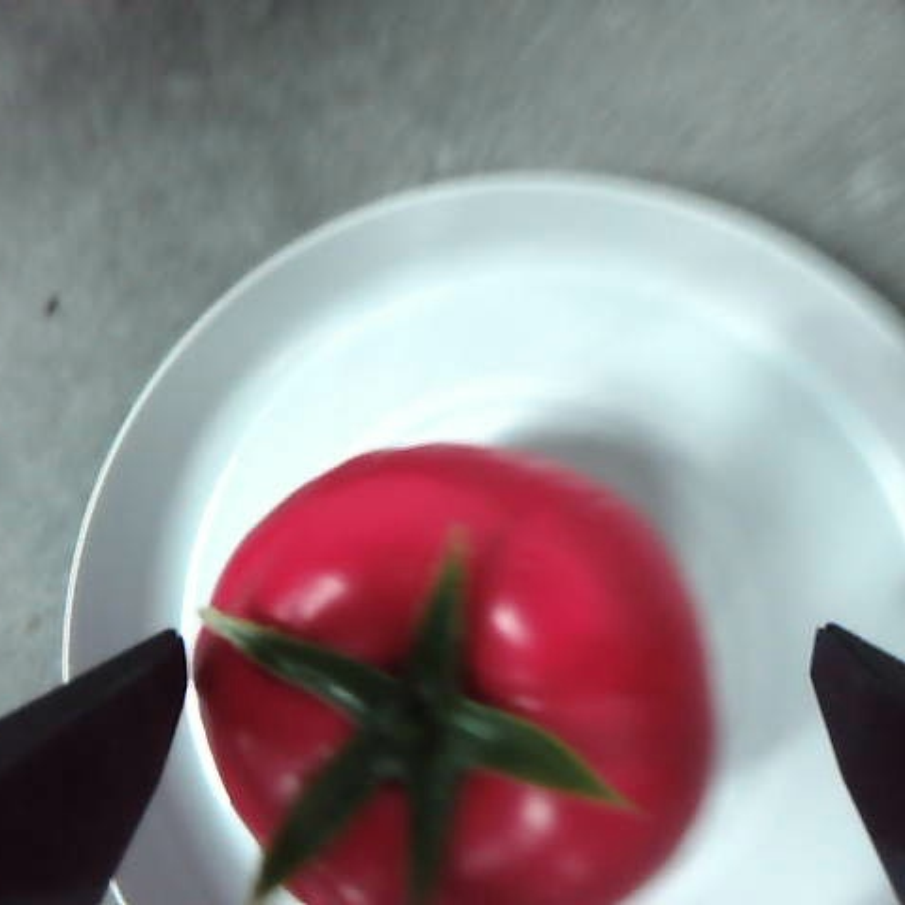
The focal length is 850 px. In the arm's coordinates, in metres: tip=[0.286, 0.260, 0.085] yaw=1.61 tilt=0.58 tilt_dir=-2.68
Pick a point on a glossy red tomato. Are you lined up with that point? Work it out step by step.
Glossy red tomato: at (583, 632)
Where the gripper would land: (506, 654)
Offset right in the image ≈ 0.013 m
Offset up in the image ≈ 0.004 m
Image right, in the arm's axes = (cos(yaw), sin(yaw)) = (cos(1.61), sin(1.61)) = (-0.039, 0.999)
Image up, in the arm's axes = (-sin(yaw), cos(yaw)) = (-0.999, -0.039)
Move = offset right × image right + offset up × image up = 0.013 × (-0.039, 0.999) + 0.004 × (-0.999, -0.039) = (-0.005, 0.013) m
New position = tip + move = (0.286, 0.260) + (-0.005, 0.013) = (0.281, 0.273) m
Length of the move = √((-0.005)² + 0.013²) = 0.014 m
Lined up (within 0.02 m)? 0.014 < 0.02, so yes
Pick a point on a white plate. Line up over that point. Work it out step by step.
White plate: at (632, 330)
Where the gripper would land: (506, 654)
Offset right in the image ≈ 0.014 m
Offset up in the image ≈ 0.061 m
Image right, in the arm's axes = (cos(yaw), sin(yaw)) = (cos(1.61), sin(1.61)) = (-0.039, 0.999)
Image up, in the arm's axes = (-sin(yaw), cos(yaw)) = (-0.999, -0.039)
Move = offset right × image right + offset up × image up = 0.014 × (-0.039, 0.999) + 0.061 × (-0.999, -0.039) = (-0.061, 0.012) m
New position = tip + move = (0.286, 0.260) + (-0.061, 0.012) = (0.225, 0.272) m
Length of the move = √((-0.061)² + 0.012²) = 0.062 m
Lined up already (within 0.02 m)? 0.062 ≥ 0.02, so no
